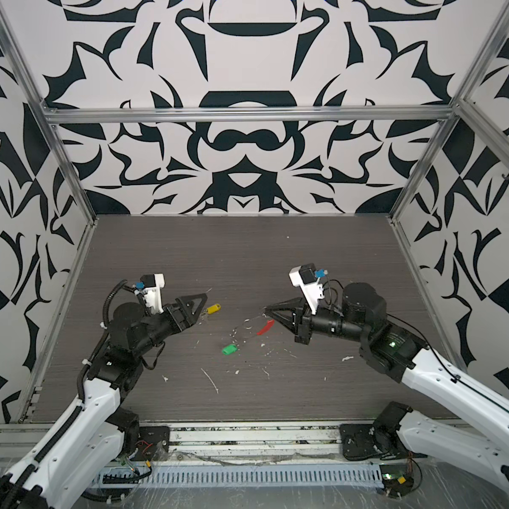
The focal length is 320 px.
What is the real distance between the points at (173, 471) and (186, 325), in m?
0.337
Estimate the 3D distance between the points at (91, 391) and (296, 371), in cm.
52.8
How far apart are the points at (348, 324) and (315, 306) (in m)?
0.069
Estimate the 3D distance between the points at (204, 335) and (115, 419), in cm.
33.8
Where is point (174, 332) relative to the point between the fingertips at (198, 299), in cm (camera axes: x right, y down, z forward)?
-4.5, 6.1, -7.1
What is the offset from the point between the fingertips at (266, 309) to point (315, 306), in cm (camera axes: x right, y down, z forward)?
9.1, -1.5, -5.1
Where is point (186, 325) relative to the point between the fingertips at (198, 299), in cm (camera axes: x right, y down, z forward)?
-1.5, 4.0, -9.8
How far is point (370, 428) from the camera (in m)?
0.763
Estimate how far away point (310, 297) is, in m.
0.619
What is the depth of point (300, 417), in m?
0.793
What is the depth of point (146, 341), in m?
0.654
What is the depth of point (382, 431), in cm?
66.6
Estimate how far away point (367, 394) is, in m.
0.823
